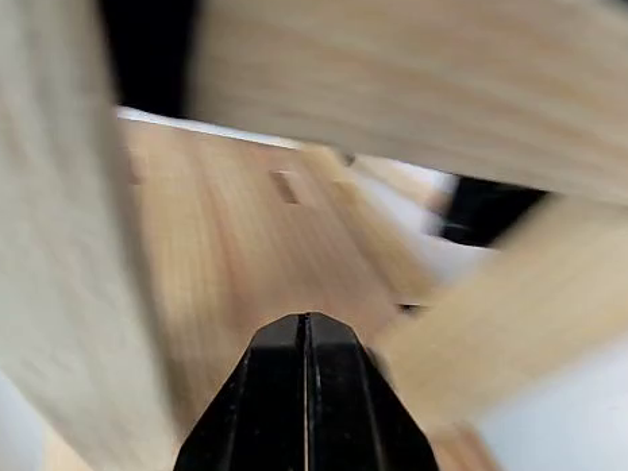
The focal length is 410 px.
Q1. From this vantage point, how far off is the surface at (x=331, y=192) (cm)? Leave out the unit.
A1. 27.2

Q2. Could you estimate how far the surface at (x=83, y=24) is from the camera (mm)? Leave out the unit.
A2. 39

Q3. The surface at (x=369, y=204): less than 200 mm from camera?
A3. no

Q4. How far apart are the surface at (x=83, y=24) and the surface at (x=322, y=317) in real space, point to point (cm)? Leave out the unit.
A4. 6.2

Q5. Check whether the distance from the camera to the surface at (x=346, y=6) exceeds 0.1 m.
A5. no

